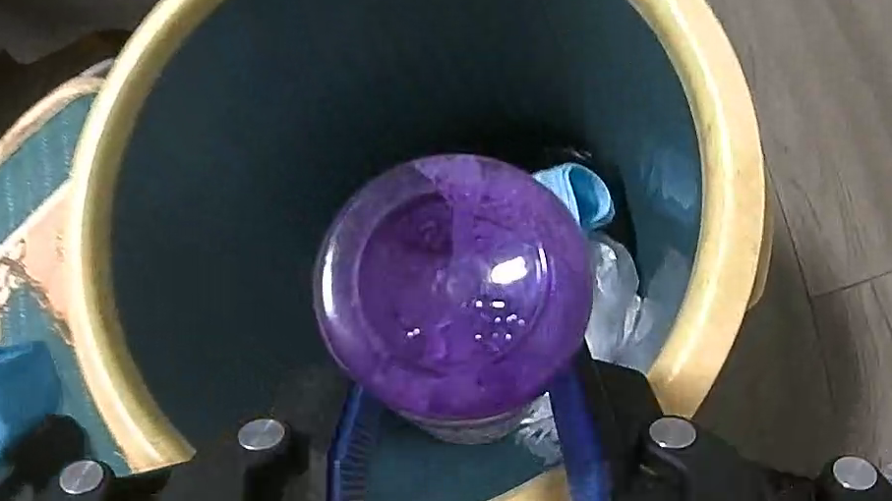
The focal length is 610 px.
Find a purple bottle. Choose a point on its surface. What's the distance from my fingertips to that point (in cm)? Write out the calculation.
Where the fingertips would meet: pixel (472, 343), depth ≈ 12.9 cm
Purple bottle: pixel (450, 294), depth ≈ 9.2 cm
Forward = object depth − fingertip depth = 9.2 − 12.9 = -3.7 cm
Right of the fingertips ≈ -0.4 cm
Down from the fingertips ≈ -1.9 cm
Straight-line distance = √(forward² + right² + down²) = √((-3.7)² + (-0.4)² + (-1.9)²) = 4.2 cm
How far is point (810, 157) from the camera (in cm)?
40.9
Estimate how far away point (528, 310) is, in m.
0.088
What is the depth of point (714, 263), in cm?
15.5
